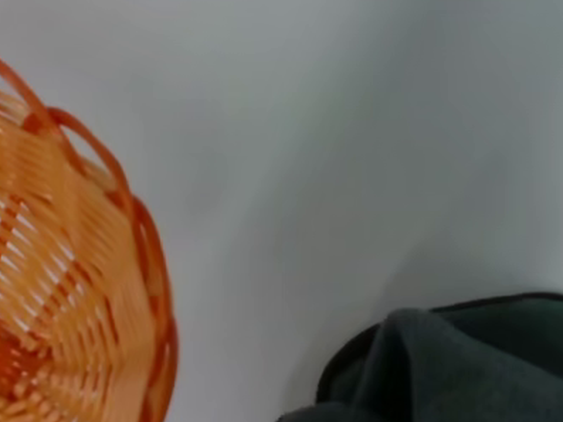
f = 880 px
What's the depth of the spot at (535, 251) in this frame in cm? -> 35.5 centimeters, roughly.
How far back from the lens is the spot at (365, 74) in cm? -> Around 35.9 centimeters.
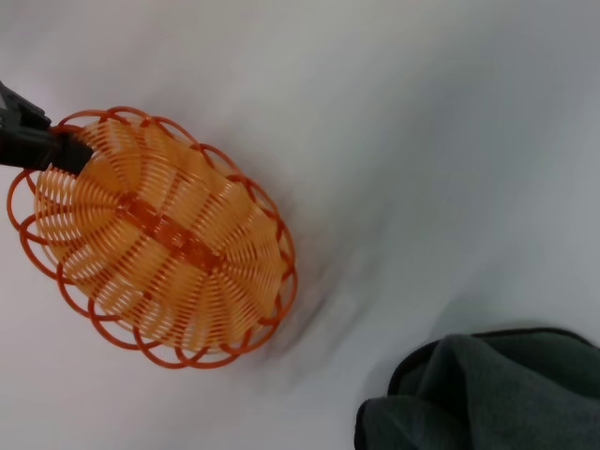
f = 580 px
What's the depth of the spot at (313, 355) in this frame in cm? -> 35.8 centimeters, roughly.
How far back from the lens is the spot at (355, 396) in cm? -> Around 35.3 centimeters.
